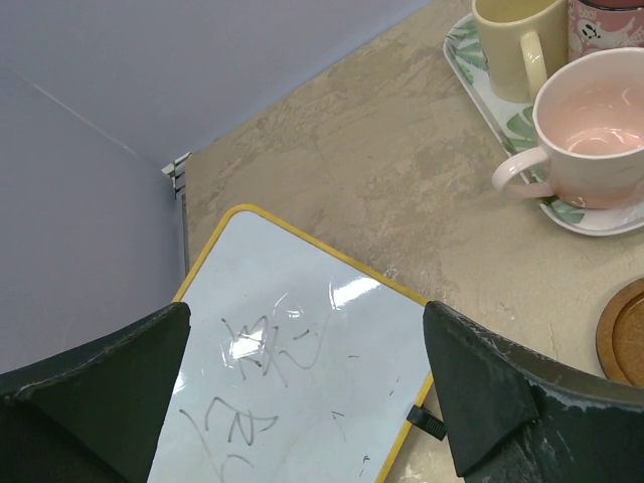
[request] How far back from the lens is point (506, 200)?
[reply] 362 mm
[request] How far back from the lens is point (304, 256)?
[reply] 319 mm
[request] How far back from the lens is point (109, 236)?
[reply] 502 mm
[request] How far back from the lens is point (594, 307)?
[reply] 297 mm
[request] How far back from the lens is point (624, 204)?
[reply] 304 mm
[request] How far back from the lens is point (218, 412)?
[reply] 299 mm
